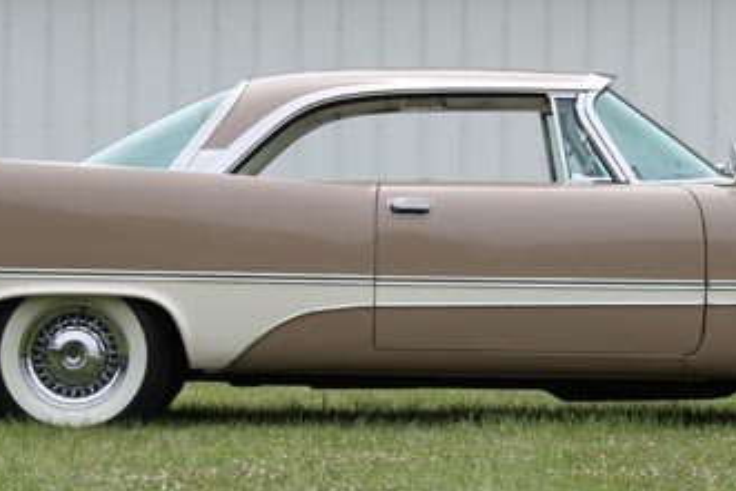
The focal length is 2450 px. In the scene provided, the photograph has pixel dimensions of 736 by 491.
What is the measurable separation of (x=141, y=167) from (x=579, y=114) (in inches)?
70.0

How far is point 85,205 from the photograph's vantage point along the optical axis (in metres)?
9.61

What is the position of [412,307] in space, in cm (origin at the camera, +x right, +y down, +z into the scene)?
(17, 24, 957)

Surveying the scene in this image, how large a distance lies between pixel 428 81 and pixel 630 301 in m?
1.26

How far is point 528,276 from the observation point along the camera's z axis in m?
9.58

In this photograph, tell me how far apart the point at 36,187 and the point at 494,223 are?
1.80 meters

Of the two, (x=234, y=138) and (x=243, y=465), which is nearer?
(x=243, y=465)

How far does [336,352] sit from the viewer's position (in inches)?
378

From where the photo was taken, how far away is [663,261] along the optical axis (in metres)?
9.59

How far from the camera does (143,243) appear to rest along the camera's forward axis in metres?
9.59

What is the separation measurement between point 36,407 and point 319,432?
112cm

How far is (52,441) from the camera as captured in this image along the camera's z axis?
353 inches

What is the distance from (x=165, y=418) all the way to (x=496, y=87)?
1.91 m

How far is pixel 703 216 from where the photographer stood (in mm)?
9649

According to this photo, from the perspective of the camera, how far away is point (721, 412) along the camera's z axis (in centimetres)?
1062

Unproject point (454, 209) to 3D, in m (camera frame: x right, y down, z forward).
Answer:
(0.34, -0.14, 9.65)

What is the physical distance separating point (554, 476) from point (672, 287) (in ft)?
5.88

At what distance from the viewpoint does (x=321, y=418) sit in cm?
1028

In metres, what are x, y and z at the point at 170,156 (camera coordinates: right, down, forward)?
(-0.79, -0.36, 9.84)
